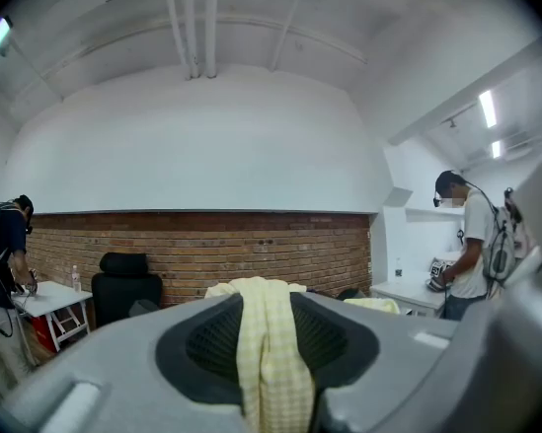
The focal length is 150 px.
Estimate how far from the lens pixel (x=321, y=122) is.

1.31 m

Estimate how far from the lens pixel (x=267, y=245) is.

1.12 m

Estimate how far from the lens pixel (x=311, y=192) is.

1.15 m

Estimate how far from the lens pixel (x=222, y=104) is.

1.11 m

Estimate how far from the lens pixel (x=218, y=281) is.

1.00 m

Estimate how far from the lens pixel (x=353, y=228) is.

1.33 m

